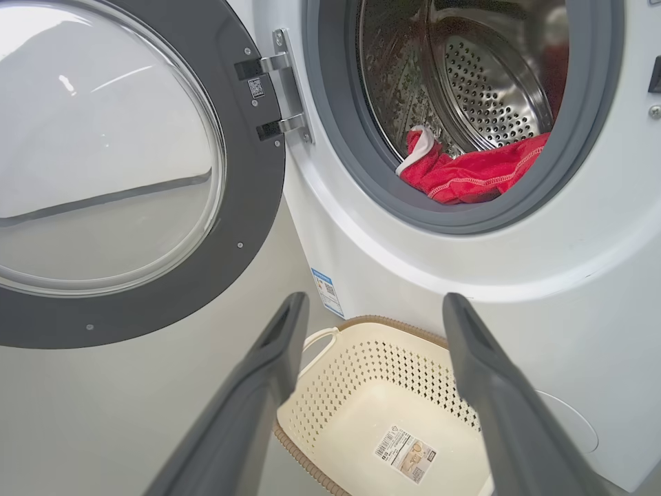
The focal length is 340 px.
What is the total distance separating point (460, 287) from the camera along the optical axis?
0.391 metres

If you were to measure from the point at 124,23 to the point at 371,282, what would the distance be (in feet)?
1.412

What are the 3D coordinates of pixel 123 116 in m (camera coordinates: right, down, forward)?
(-0.233, -0.149, 0.396)

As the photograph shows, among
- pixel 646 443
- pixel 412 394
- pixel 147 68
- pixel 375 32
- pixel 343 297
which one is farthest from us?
pixel 343 297

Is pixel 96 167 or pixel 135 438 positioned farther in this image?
pixel 135 438

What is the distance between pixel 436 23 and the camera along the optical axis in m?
0.544

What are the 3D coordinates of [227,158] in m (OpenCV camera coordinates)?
(-0.131, -0.114, 0.444)

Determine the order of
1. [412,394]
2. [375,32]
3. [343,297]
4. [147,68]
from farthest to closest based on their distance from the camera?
[343,297]
[412,394]
[375,32]
[147,68]

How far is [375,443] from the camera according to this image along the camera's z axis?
47.7 centimetres

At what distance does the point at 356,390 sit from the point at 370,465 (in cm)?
11.5

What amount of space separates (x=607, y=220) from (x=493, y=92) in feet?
1.378

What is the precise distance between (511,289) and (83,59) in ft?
1.650

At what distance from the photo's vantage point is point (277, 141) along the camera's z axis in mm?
465

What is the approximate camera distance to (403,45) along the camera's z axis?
0.533m

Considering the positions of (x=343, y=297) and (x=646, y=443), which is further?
(x=343, y=297)

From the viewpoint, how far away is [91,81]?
37.0cm

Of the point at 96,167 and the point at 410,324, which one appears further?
the point at 410,324

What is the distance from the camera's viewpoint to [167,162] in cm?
43.3

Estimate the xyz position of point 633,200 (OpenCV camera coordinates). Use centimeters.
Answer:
(21.4, -3.4, 21.4)

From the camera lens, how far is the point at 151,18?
358mm

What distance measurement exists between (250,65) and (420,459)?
21.78 inches

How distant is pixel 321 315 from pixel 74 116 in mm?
515

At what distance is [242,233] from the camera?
0.494 metres
